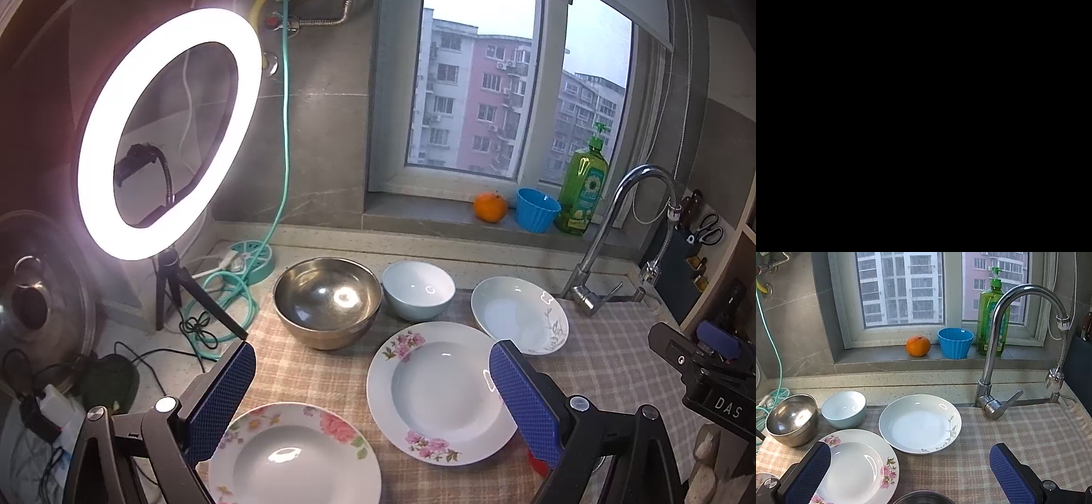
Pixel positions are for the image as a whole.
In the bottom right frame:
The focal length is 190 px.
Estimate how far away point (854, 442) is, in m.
0.38
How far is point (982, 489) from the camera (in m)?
0.30
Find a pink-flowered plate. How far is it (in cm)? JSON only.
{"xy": [856, 476], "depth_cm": 33.0}
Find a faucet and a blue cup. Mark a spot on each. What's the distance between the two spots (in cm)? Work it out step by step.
Faucet: pixel (991, 347), depth: about 37.3 cm
Blue cup: pixel (955, 342), depth: about 52.5 cm
Difference across the image: about 6.0 cm
Depth difference = 52.5 - 37.3 = 15.2 cm
Distance = sqrt(difference across the image^2 + depth difference^2) = sqrt(6.0^2 + 15.2^2) = 16.3 cm
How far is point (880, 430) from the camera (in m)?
0.39
